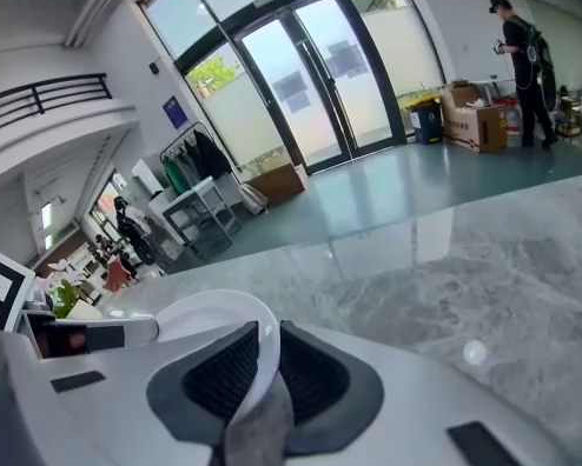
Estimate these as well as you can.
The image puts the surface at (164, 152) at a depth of two hundred twenty centimetres.
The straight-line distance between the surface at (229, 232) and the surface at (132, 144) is two hundred fifty centimetres.
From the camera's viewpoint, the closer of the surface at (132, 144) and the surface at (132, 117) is the surface at (132, 117).
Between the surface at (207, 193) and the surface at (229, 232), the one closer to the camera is the surface at (207, 193).
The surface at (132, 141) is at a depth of two hundred twenty-two centimetres.
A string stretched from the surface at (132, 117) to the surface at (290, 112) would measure two hundred fifty-five centimetres.
